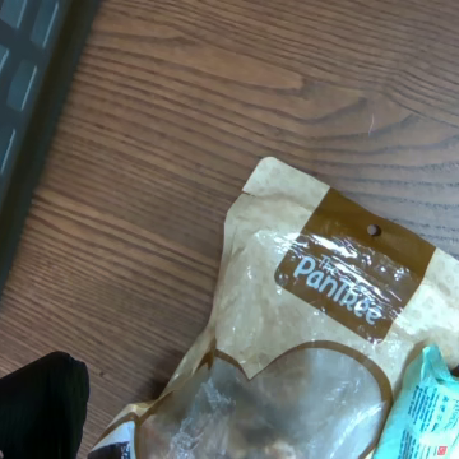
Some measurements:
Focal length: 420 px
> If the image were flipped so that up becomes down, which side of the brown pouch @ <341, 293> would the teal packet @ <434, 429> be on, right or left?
right
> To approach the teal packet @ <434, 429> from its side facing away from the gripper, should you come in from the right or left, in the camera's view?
right
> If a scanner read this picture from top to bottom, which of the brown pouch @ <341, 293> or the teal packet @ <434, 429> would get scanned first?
the brown pouch
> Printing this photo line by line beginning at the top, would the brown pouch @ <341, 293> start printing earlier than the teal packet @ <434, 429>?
yes
